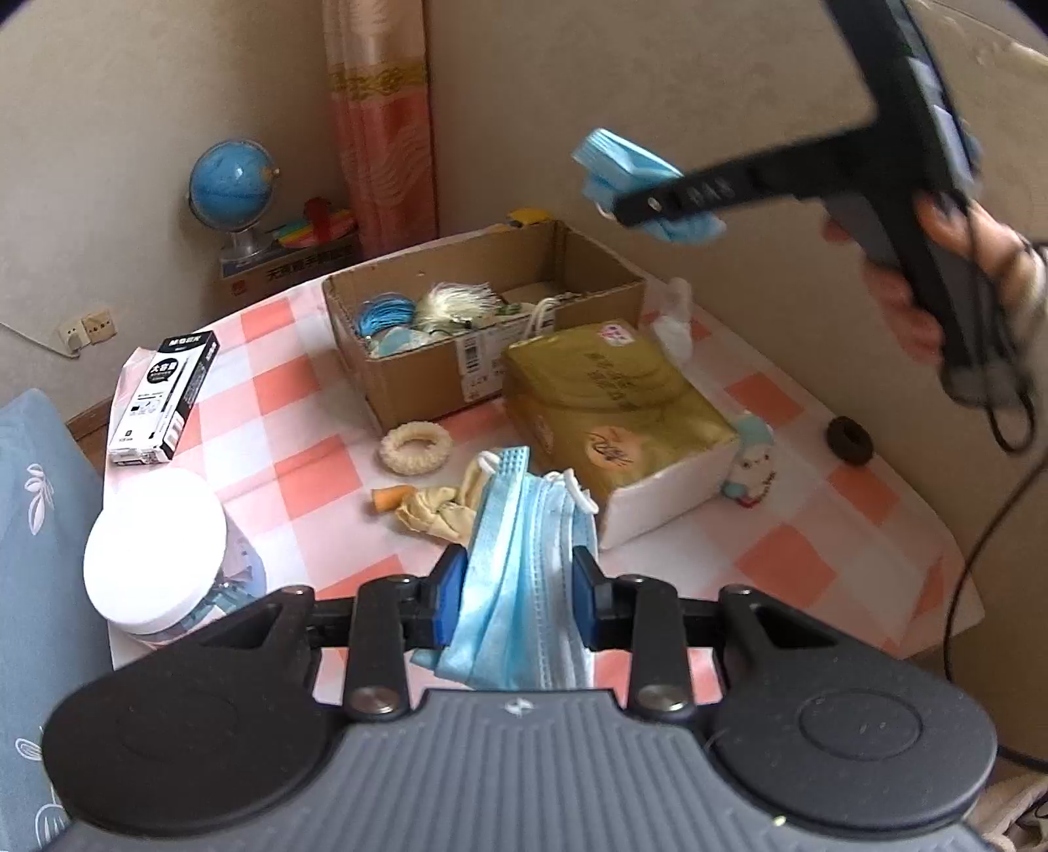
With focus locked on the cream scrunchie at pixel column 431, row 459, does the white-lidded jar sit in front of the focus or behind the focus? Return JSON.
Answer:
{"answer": "in front of the focus"}
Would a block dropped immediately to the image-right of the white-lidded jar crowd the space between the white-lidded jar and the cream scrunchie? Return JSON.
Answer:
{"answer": "yes"}
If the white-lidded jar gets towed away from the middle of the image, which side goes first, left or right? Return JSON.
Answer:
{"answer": "left"}
